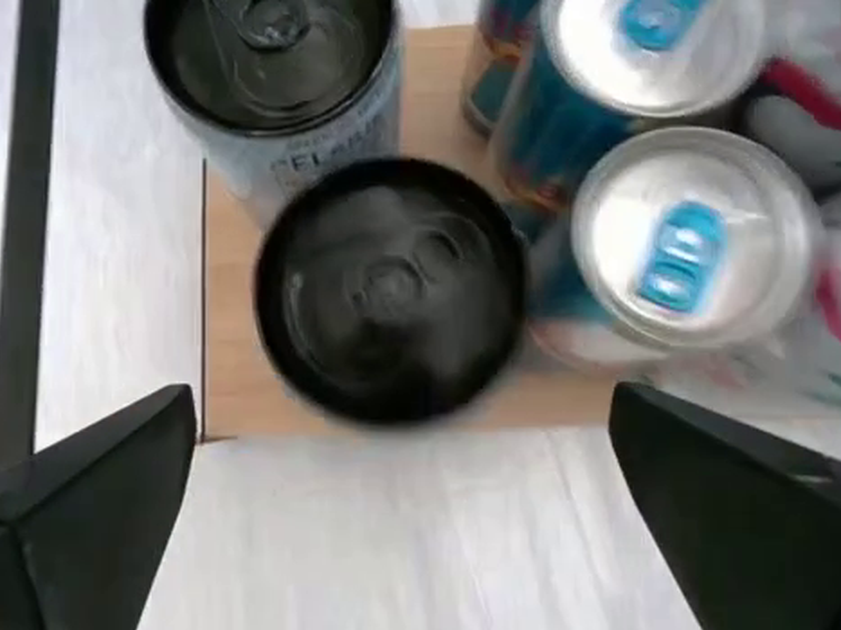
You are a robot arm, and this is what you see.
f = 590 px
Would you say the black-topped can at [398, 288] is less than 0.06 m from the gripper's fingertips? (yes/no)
yes

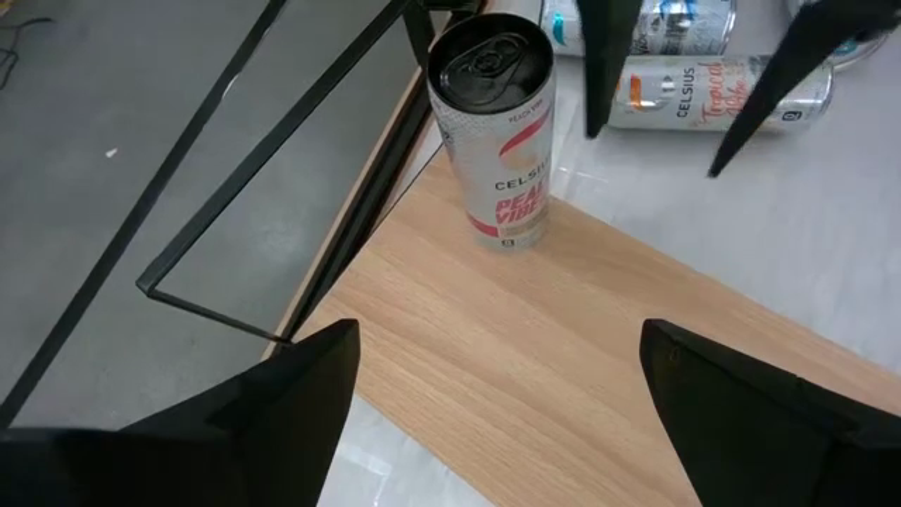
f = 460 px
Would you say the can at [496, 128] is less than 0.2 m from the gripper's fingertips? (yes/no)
yes

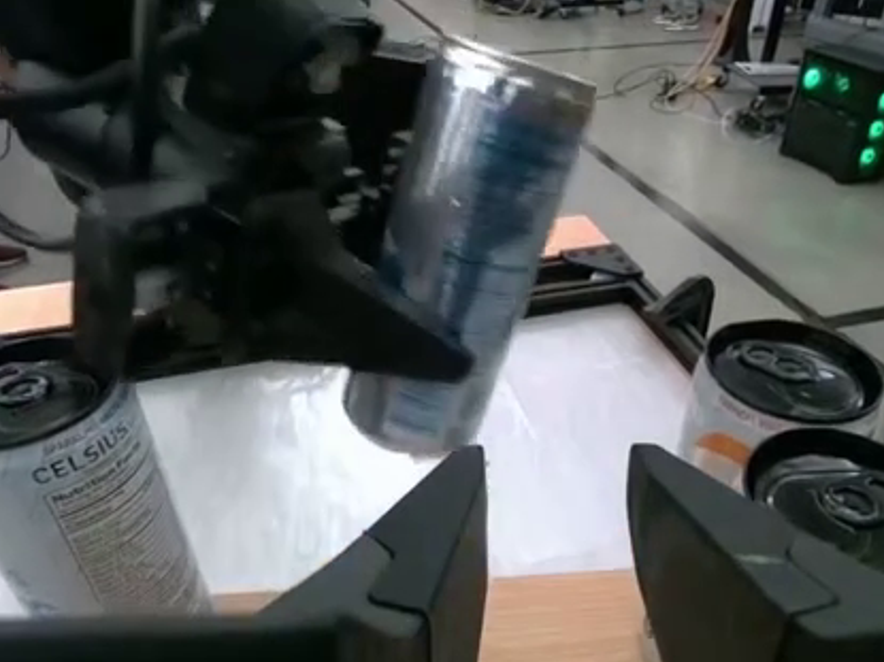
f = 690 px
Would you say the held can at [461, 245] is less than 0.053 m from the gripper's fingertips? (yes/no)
no

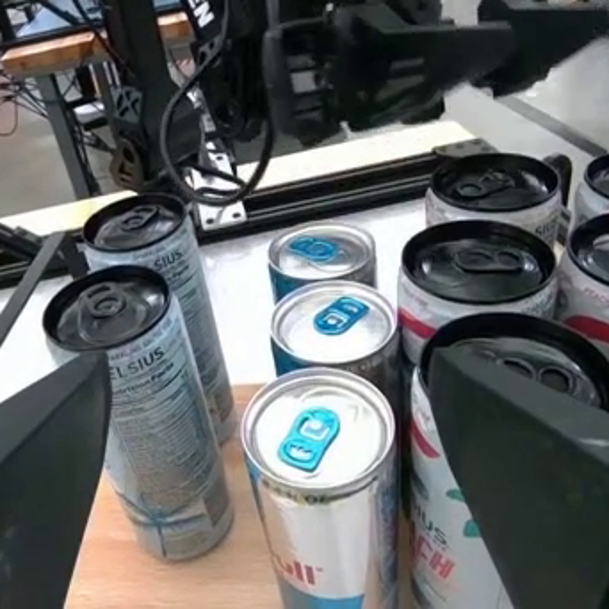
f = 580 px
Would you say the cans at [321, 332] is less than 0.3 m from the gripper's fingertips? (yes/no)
yes

